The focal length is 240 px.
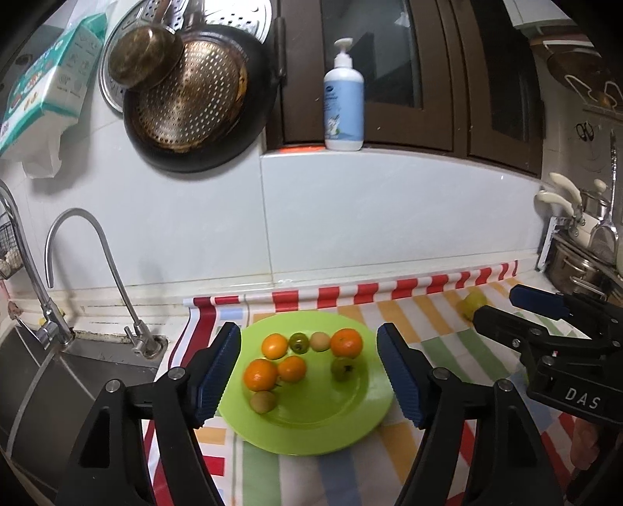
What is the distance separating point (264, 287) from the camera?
0.389m

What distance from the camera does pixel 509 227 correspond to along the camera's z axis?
406 mm

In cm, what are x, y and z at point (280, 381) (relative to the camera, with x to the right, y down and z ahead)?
(-3.5, 14.2, 26.7)

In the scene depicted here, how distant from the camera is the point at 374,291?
1.294 ft

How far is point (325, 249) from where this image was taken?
382 mm

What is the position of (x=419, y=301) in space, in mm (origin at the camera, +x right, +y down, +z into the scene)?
(202, 68, 400)

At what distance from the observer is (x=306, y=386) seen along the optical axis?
0.260 metres

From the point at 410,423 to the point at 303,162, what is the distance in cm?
35.7

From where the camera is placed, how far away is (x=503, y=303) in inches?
14.27

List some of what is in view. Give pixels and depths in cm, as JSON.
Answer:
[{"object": "round lime-green plate", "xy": [365, 404], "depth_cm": 22.4}, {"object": "largest", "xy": [346, 342], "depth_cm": 28.2}]

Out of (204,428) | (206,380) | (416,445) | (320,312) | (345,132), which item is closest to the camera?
(206,380)

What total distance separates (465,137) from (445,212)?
0.627 feet

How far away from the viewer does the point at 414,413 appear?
6.5 centimetres

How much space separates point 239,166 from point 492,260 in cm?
54.7

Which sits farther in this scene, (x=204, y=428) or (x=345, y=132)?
(x=345, y=132)

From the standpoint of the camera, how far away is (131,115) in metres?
0.206

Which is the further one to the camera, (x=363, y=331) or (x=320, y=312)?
(x=320, y=312)

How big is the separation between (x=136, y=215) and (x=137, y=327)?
18.1 centimetres
